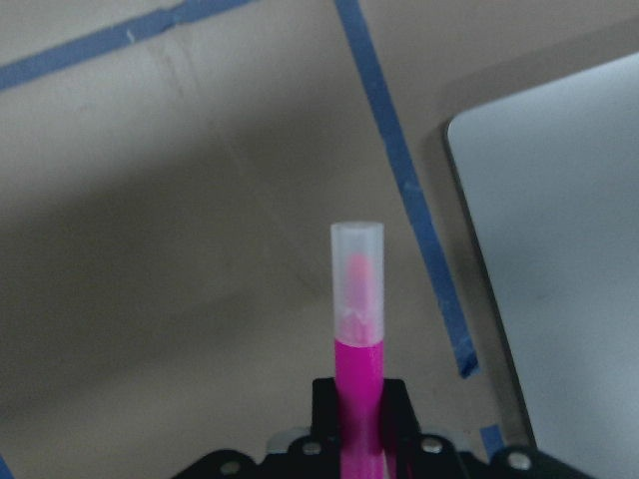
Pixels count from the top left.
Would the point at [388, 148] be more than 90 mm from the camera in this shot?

Yes

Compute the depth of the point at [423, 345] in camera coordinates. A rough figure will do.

It's 231 mm away.

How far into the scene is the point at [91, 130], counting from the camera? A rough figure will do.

Somewhere near 204 mm.

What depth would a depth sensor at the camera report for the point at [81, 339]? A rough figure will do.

The depth is 223 mm.

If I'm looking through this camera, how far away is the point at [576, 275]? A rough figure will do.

Somewhere near 219 mm.

